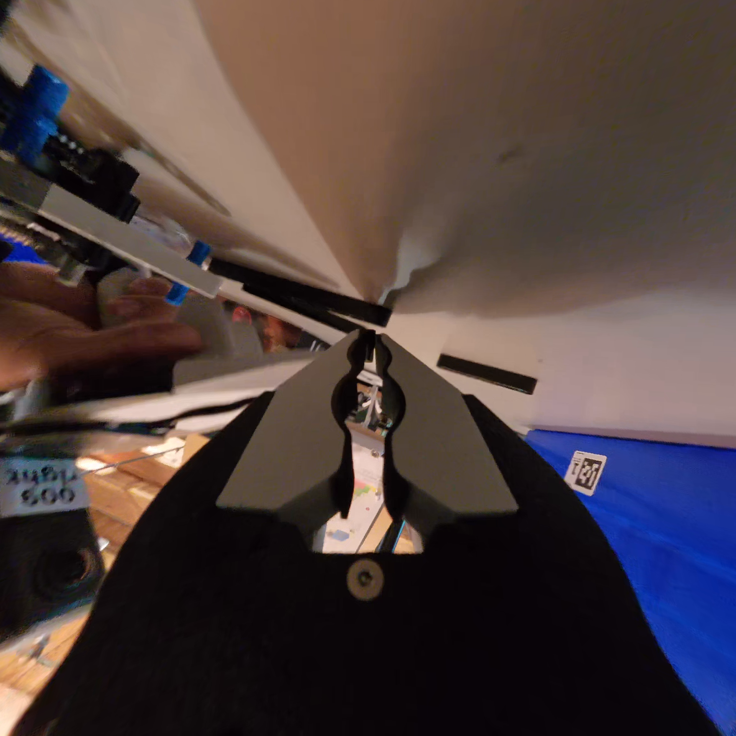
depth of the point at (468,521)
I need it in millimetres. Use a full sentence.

Along the camera's viewing axis, the point at (468,521) is 63 millimetres out.

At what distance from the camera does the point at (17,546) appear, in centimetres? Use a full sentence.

Relative to the camera, the point at (17,546) sits at a depth of 13.5 centimetres.

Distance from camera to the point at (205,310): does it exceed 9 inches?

no

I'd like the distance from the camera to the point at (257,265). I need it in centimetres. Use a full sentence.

The camera is separated from the point at (257,265) by 16.2 centimetres.

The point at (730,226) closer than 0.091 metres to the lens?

yes

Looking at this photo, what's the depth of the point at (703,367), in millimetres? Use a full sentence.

The estimated depth of the point at (703,367) from the camera is 85 millimetres.

